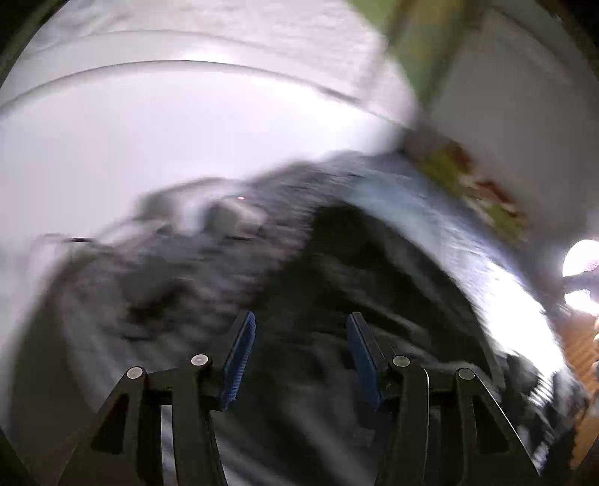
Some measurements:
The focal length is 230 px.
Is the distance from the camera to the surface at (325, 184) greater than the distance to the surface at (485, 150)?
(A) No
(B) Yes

A

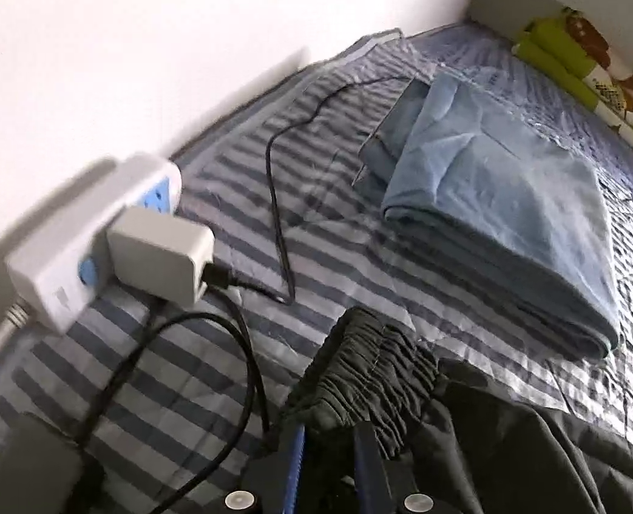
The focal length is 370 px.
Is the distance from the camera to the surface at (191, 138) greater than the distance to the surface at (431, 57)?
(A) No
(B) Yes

A

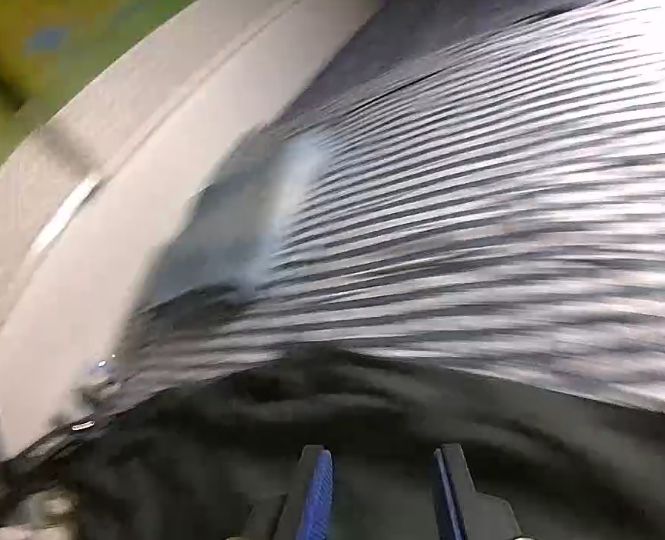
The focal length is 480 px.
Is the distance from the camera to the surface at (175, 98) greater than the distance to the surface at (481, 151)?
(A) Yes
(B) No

A

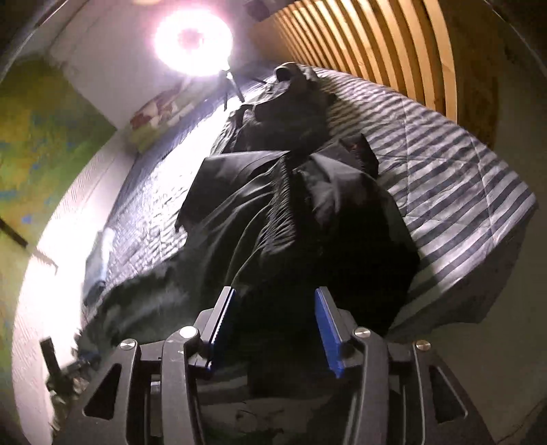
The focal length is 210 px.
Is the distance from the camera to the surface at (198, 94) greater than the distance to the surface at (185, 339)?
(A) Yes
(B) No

A

